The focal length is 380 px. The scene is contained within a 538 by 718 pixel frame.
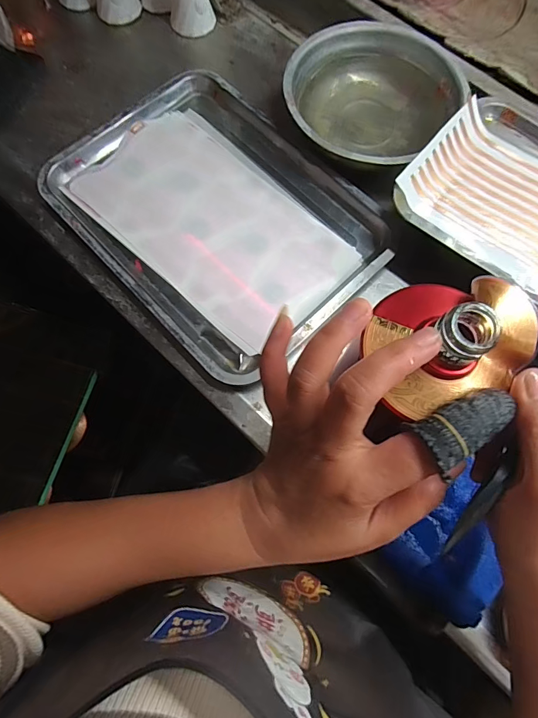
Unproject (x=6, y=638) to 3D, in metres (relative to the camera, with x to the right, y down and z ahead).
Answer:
(-0.153, 0.163, 0.222)

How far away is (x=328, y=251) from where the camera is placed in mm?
413

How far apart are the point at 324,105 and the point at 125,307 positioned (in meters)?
0.337

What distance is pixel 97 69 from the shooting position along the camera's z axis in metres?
0.509

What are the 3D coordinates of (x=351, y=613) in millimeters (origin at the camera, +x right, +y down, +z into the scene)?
(59, 182, 272)

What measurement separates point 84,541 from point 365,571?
21.8 cm

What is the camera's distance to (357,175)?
1.362 ft

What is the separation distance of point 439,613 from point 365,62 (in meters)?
0.570

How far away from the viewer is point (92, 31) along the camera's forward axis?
1.685 feet

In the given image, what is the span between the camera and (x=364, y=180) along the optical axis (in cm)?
41.3

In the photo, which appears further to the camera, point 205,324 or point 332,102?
point 332,102

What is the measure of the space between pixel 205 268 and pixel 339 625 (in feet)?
1.113

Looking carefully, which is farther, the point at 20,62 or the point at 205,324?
the point at 20,62

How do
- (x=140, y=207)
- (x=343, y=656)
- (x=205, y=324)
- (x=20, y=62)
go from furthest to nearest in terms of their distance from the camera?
(x=20, y=62) → (x=140, y=207) → (x=205, y=324) → (x=343, y=656)

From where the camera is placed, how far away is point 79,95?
495 mm

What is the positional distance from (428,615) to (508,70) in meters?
0.590

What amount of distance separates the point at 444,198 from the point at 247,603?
1.300 ft

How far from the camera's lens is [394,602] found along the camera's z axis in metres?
0.304

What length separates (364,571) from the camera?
1.029 feet

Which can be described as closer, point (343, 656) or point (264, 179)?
point (343, 656)

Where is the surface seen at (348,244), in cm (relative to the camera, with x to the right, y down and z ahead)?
(8.8, -12.6, 41.7)

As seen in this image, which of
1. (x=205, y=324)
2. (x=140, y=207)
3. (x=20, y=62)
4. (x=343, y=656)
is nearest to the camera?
(x=343, y=656)

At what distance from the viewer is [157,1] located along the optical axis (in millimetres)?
507
